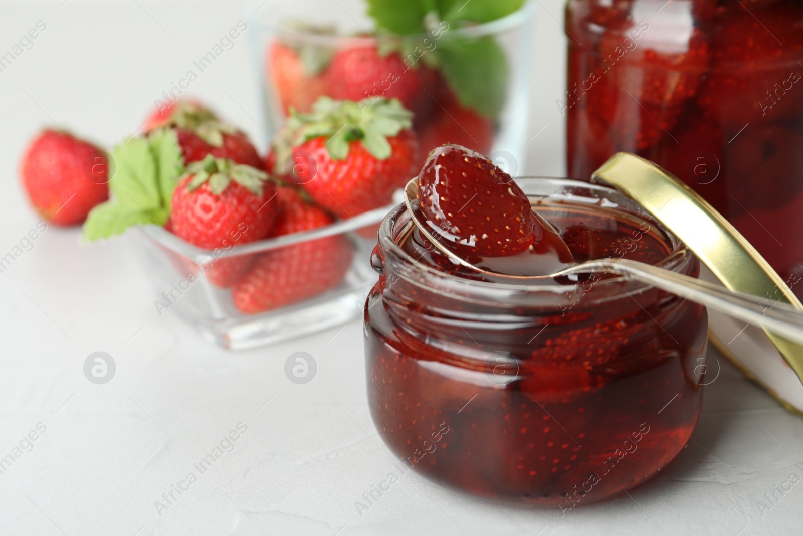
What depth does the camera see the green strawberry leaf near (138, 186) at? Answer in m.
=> approx. 0.371 metres
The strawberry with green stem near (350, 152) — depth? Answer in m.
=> approx. 0.363 metres
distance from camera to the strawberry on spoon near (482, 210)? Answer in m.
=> approx. 0.294 metres
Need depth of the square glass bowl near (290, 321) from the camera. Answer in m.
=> approx. 0.370 metres
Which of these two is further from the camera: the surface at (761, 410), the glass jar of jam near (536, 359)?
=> the surface at (761, 410)
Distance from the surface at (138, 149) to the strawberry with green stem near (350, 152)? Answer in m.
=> approx. 0.063 metres
